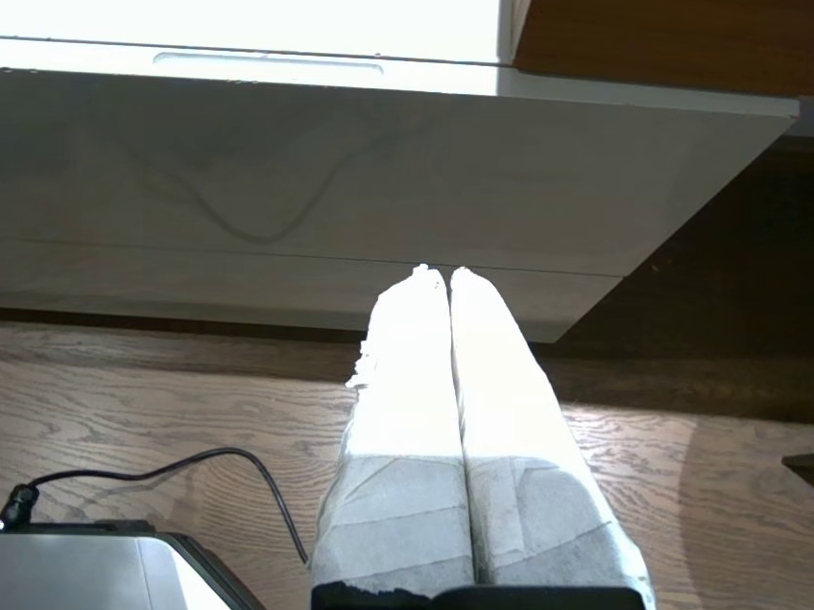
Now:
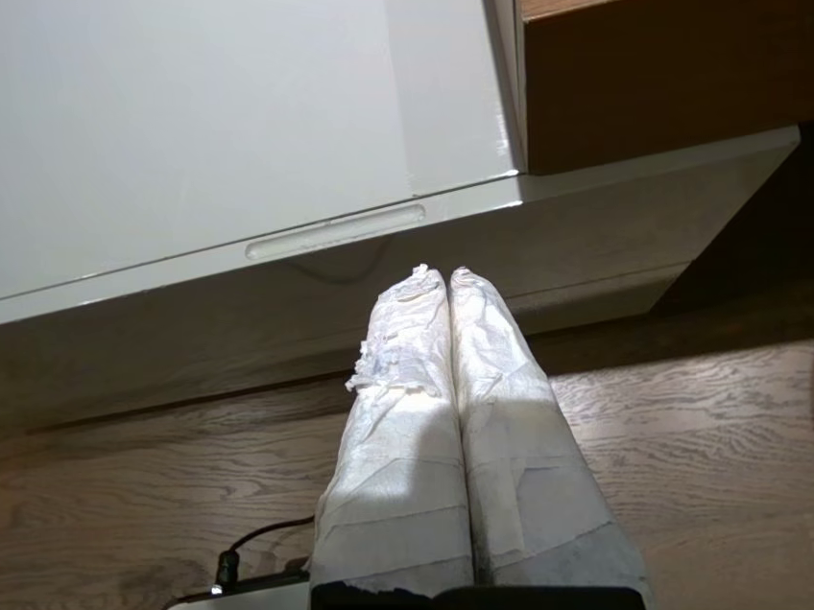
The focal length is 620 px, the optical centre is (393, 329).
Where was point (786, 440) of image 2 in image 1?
[651, 507]
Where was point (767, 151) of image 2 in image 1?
[764, 118]
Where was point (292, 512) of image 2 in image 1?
[118, 468]
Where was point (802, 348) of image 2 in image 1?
[683, 421]
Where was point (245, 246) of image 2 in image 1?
[153, 54]
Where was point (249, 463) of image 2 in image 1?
[85, 403]
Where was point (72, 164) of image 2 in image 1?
out of view
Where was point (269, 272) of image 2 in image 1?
[175, 101]
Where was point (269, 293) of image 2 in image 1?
[167, 145]
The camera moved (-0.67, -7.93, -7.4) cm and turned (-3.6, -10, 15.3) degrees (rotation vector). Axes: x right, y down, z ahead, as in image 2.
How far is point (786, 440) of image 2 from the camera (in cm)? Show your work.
Match in image 1: (651, 507)
Lens distortion: small
With the camera's turn undone = (651, 507) rotated by (3.6, 10, -15.3) degrees = (821, 386)
Parallax in y = 386 − 440 = -54 px
Pixels from centre = 386 − 329 = 57 px
Depth = (focal length × move down − pixels from centre × move ahead) / parallax = (620 × (-7.93) − 57 × (-7.4)) / (-54) = (-4916.6 − (-421.8)) / (-54) = -4494.8 / (-54) = 83.2 cm
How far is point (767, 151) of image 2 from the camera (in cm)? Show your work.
Match in image 1: (764, 118)
Lens distortion: small
With the camera's turn undone = (764, 118) rotated by (3.6, 10, -15.3) degrees = (853, -78)
Parallax in y = -78 − 151 = -229 px
Pixels from centre = -78 − 329 = -407 px
Depth = (focal length × move down − pixels from centre × move ahead) / parallax = (620 × (-7.93) − (-407) × (-7.4)) / (-229) = (-4916.6 − 3011.8) / (-229) = -7928.4 / (-229) = 34.6 cm
